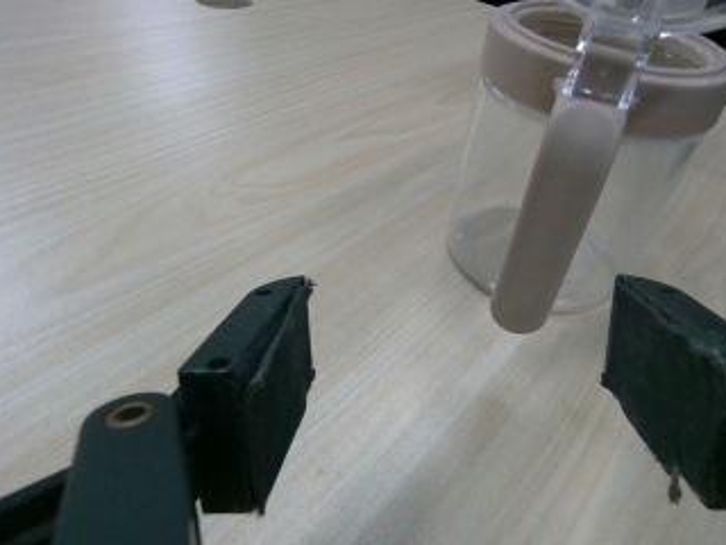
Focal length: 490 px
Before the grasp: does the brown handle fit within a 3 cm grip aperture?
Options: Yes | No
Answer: Yes
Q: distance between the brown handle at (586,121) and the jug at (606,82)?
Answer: 1.2 cm
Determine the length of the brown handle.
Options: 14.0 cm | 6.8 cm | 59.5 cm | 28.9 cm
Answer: 6.8 cm
